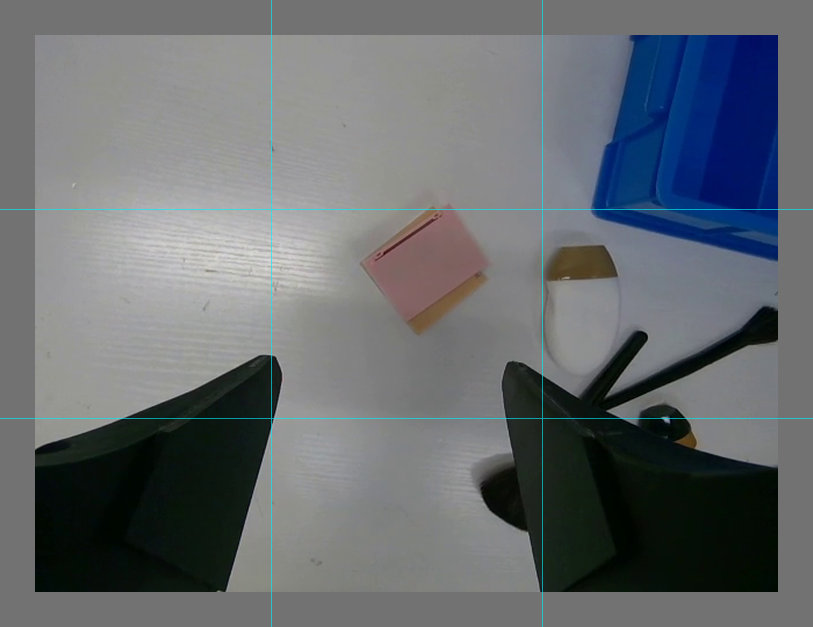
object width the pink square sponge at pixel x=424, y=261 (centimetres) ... 7.3
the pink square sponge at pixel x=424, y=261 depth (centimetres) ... 31.5
